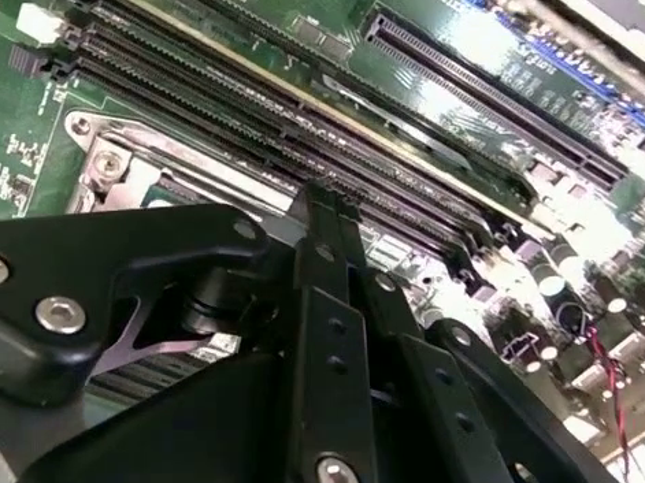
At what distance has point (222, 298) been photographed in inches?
4.19

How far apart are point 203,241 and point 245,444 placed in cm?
4.3

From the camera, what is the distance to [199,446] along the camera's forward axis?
0.216 ft

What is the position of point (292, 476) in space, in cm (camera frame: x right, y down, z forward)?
(-0.3, 2.6, 6.0)

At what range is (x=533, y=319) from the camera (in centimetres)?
20.8

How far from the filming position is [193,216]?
0.349 feet

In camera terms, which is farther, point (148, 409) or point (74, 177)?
point (74, 177)

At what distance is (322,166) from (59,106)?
0.262 feet

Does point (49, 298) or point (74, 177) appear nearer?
point (49, 298)

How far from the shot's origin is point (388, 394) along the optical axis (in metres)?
0.094

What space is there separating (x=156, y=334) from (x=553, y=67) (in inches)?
5.09

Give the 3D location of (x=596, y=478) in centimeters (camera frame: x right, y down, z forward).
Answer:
(4.5, 3.9, 9.1)

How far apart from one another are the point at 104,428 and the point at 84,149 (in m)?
0.119

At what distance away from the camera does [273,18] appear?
0.145 m

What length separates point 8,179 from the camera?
0.545ft

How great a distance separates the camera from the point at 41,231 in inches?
3.18

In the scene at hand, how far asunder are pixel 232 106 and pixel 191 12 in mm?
34

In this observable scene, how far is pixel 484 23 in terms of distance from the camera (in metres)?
0.149

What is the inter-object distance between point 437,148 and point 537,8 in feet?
0.229

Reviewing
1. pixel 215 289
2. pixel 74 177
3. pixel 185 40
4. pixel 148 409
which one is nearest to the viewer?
pixel 148 409

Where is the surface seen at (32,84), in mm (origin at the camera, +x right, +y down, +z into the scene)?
(-83, -45, 150)

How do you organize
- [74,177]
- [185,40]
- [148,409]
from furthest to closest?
[74,177] → [185,40] → [148,409]

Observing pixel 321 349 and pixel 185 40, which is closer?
pixel 321 349
